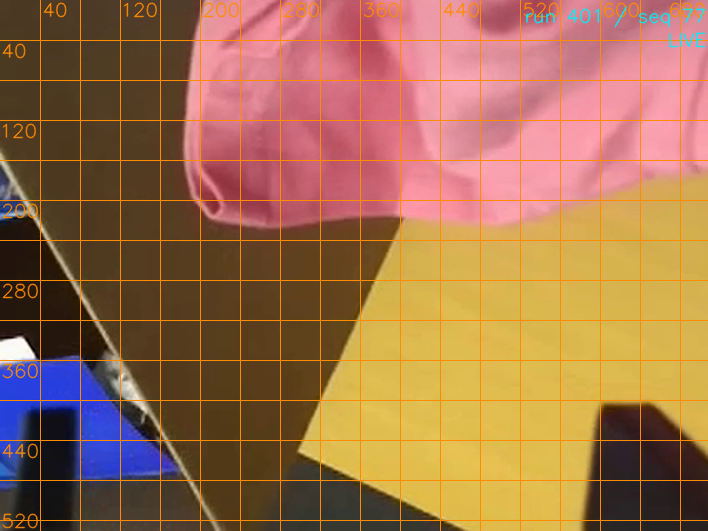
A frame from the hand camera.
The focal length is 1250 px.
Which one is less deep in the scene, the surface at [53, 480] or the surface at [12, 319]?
the surface at [53, 480]
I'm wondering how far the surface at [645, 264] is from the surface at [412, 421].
8.0 inches
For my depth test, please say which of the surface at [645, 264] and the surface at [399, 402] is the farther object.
the surface at [399, 402]
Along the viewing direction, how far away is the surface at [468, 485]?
33.4 inches
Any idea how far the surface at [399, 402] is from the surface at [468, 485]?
3.2 inches
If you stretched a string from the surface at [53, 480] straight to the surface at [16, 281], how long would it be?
24.0 inches
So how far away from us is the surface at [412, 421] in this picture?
32.4 inches
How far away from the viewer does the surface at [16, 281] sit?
28.3 inches
